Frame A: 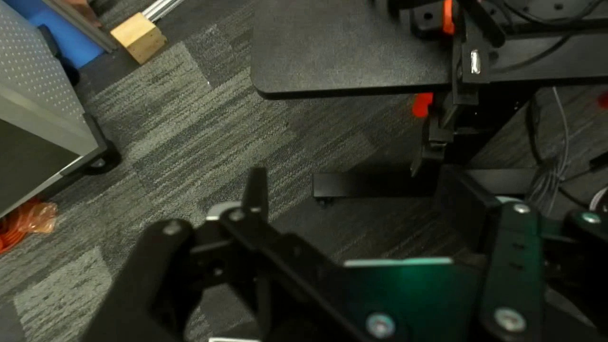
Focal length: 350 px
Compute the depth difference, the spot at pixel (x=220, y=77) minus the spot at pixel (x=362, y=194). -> 35cm
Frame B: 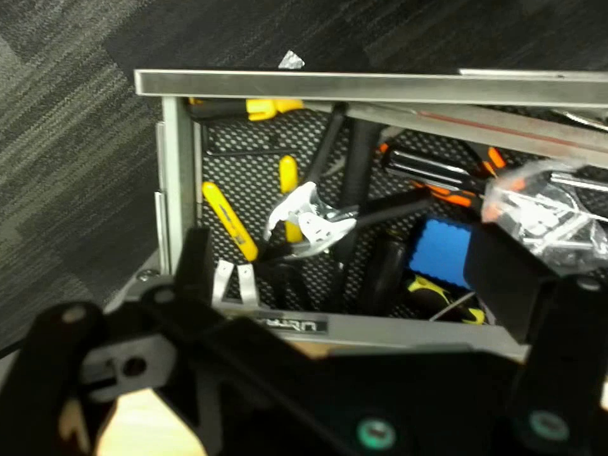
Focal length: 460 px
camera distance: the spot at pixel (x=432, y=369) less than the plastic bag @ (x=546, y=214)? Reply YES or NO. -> YES
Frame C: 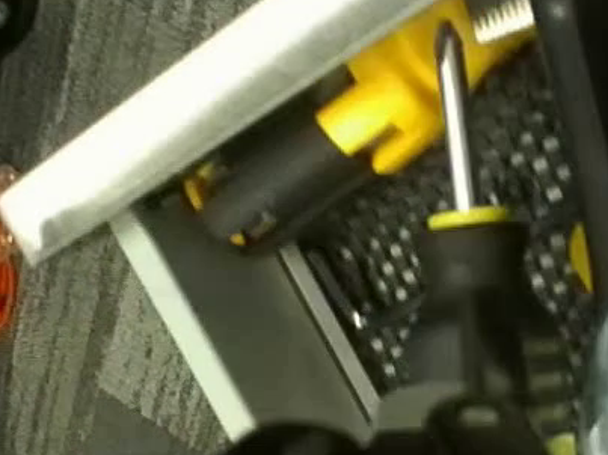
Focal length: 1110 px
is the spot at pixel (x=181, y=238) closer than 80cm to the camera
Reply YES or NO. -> YES
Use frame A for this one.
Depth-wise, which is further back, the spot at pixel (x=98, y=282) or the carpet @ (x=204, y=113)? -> The carpet @ (x=204, y=113)
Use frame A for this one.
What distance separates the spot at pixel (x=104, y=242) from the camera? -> 131cm
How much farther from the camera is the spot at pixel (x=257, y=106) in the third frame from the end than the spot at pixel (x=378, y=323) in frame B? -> 102cm
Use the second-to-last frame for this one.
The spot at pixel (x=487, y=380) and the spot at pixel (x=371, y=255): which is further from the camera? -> The spot at pixel (x=371, y=255)
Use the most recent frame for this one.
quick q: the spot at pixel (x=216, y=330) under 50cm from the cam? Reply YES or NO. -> YES
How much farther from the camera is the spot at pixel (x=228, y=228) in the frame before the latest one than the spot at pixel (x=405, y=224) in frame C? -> 11cm
